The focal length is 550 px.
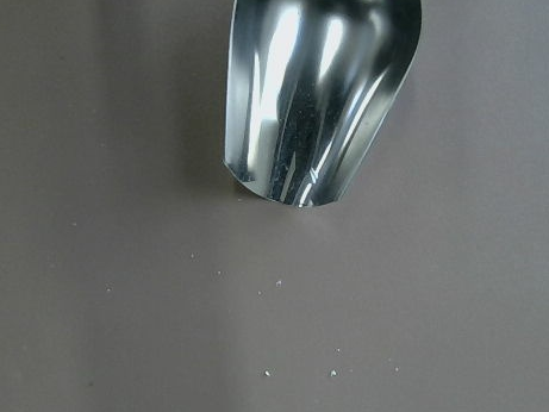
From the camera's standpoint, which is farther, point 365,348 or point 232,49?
point 365,348

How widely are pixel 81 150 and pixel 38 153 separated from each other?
2.6 cm

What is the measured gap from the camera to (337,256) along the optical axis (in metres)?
0.324

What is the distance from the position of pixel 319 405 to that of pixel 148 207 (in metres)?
0.157

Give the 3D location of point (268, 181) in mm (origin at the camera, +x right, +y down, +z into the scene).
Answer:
(-3, -14, 312)

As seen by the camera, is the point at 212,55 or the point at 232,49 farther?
the point at 212,55

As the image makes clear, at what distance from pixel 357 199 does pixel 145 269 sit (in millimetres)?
133

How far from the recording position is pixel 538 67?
315mm

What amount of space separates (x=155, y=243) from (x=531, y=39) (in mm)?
250

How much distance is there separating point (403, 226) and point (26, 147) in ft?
0.745

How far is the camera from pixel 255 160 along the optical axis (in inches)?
12.14

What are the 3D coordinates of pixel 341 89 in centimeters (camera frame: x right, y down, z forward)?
(3.6, -6.3, 30.1)

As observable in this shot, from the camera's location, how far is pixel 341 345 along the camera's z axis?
32.4 cm

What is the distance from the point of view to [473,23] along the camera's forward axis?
1.041 feet

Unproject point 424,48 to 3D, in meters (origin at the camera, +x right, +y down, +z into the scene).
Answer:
(0.087, -0.091, 0.319)

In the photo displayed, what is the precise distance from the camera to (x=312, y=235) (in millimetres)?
325

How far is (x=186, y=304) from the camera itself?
0.330m

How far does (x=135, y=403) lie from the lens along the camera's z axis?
13.11 inches

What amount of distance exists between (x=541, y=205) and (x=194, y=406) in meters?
0.239

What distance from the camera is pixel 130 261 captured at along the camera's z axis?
1.091 ft

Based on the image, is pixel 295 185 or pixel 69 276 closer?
pixel 295 185
